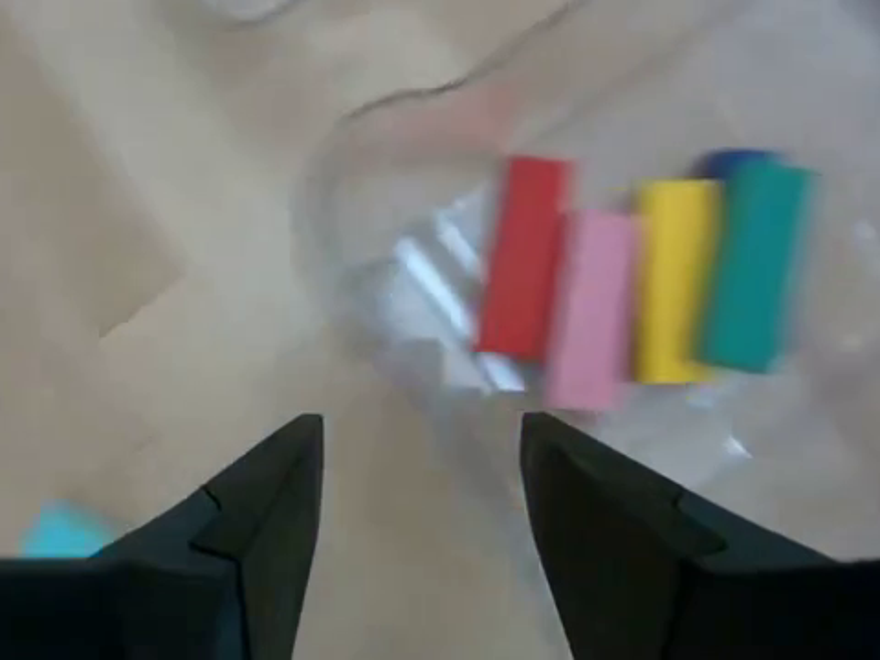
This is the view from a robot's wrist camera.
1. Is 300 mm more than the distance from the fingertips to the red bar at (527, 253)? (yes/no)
yes
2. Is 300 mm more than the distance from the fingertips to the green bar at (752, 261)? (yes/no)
yes
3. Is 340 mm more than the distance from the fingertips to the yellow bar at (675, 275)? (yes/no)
yes
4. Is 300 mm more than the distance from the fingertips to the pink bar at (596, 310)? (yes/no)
yes
